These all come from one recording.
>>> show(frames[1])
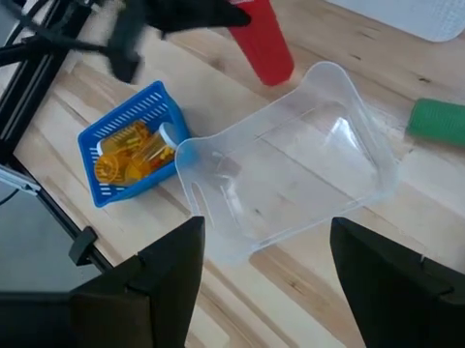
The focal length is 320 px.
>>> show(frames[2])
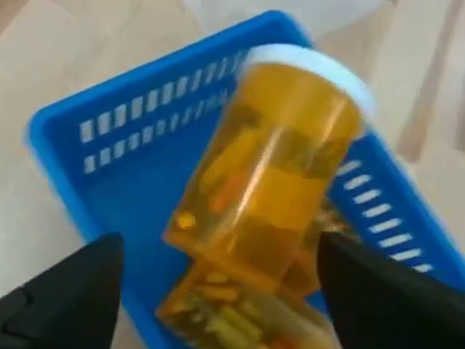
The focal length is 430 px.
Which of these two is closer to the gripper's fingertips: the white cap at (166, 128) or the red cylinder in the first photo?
the red cylinder
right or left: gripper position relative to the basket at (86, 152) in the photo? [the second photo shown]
right
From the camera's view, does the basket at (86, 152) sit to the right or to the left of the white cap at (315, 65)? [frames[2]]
left
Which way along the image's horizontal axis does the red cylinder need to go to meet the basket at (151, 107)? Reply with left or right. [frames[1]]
left
